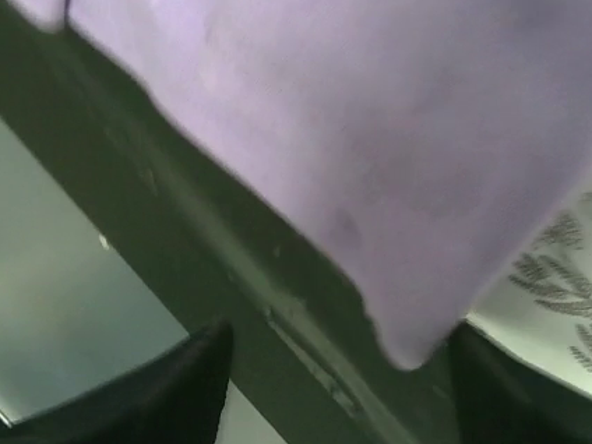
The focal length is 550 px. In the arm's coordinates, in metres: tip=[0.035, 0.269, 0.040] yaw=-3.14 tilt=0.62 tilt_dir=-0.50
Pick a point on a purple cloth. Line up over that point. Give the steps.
Purple cloth: at (413, 80)
Going straight down, the gripper lands at: (366, 299)
Gap right in the image: about 0.006 m
Gap up in the image: about 0.063 m
Image right, in the arm's axes = (cos(yaw), sin(yaw)) = (cos(-3.14), sin(-3.14)) = (-1.000, -0.002)
Image up, in the arm's axes = (-sin(yaw), cos(yaw)) = (0.002, -1.000)
Move = gap right * image right + gap up * image up = 0.006 * (-1.000, -0.002) + 0.063 * (0.002, -1.000) = (-0.006, -0.063) m
New position = tip + move = (0.035, 0.269) + (-0.006, -0.063) = (0.029, 0.206) m
Length of the move = sqrt((-0.006)^2 + (-0.063)^2) = 0.063 m
Lined up to begin with (within 0.02 m)? 0.063 >= 0.02, so no
